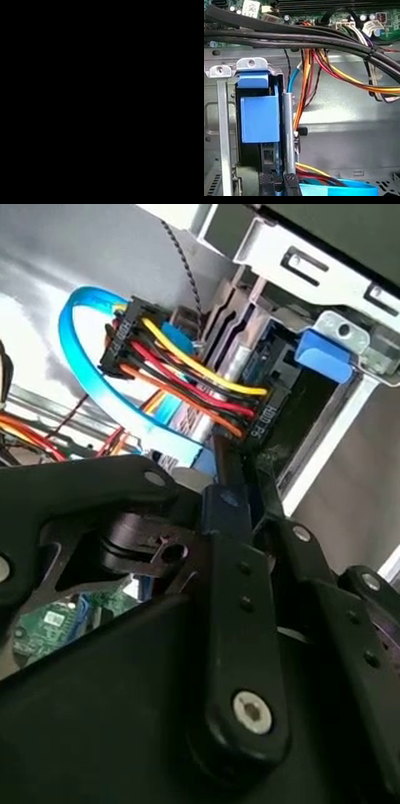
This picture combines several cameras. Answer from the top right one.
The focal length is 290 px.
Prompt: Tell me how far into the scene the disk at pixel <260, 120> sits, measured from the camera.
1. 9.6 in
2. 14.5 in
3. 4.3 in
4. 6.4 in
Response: 4. 6.4 in

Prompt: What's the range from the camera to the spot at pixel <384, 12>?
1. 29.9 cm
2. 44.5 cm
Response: 1. 29.9 cm

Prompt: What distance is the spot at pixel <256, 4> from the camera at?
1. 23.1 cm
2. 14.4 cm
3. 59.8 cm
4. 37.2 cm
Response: 1. 23.1 cm

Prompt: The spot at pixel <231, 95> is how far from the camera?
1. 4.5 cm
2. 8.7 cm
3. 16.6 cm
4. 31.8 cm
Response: 3. 16.6 cm

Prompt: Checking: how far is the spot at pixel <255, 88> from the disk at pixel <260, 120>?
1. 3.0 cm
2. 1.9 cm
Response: 2. 1.9 cm

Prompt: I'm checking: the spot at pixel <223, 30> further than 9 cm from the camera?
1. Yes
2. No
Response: 1. Yes

